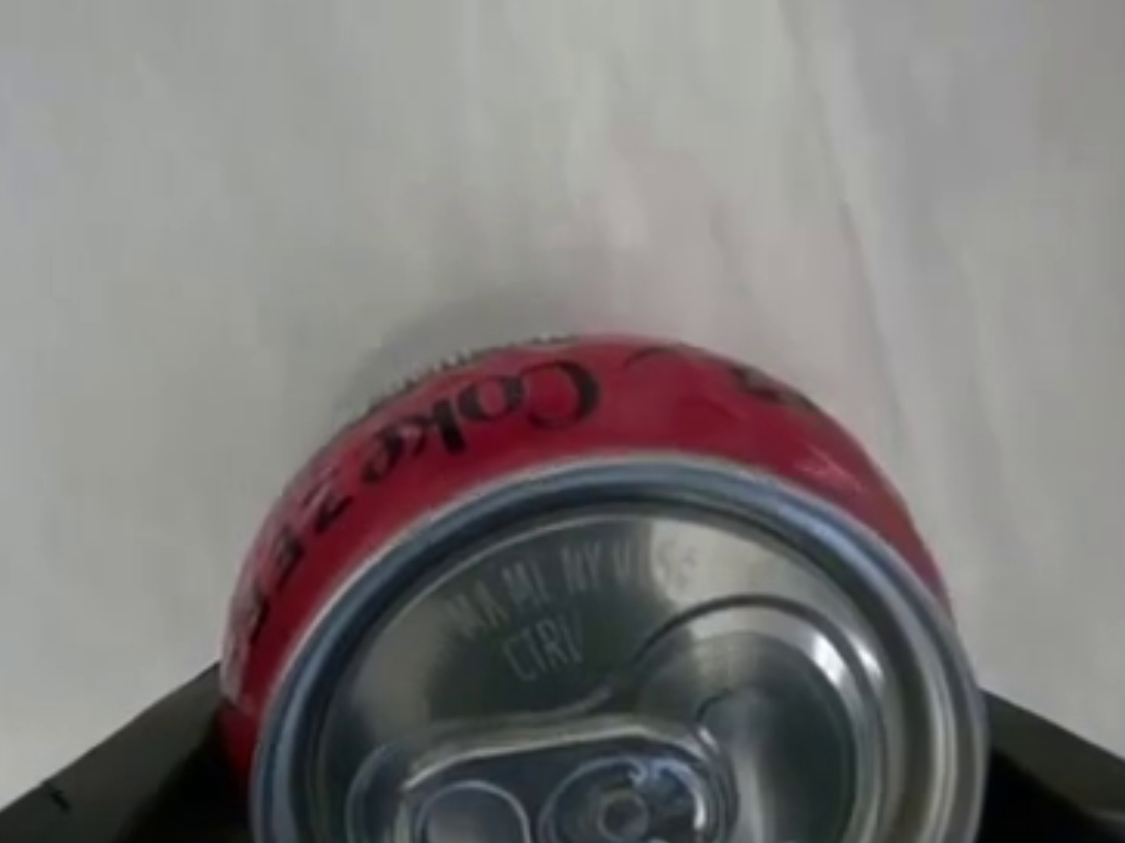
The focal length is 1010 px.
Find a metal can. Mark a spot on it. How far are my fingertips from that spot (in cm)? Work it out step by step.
Where the fingertips would meet: at (578, 728), depth ≈ 10.9 cm
Metal can: at (608, 711), depth ≈ 7.6 cm
Forward = object depth - fingertip depth = 7.6 - 10.9 = -3.3 cm
Right of the fingertips ≈ -0.1 cm
Down from the fingertips ≈ -0.7 cm
Straight-line distance = sqrt(forward^2 + right^2 + down^2) = sqrt((-3.3)^2 + (-0.1)^2 + (-0.7)^2) = 3.4 cm
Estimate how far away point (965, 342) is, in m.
0.184
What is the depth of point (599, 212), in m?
0.185
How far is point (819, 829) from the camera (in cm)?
7.8
